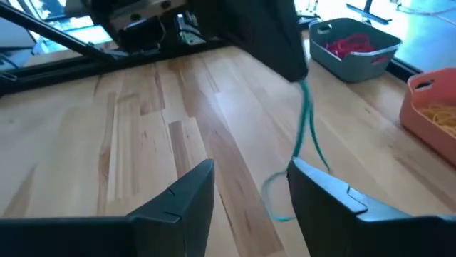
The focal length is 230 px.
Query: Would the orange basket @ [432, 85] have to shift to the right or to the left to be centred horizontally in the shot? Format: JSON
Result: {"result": "left"}
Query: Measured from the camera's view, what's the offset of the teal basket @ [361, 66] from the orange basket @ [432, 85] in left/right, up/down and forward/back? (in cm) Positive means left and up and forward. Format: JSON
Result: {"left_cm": 7.0, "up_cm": 4.1, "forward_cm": 5.5}
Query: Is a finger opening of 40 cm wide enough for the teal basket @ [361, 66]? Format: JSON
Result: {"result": true}
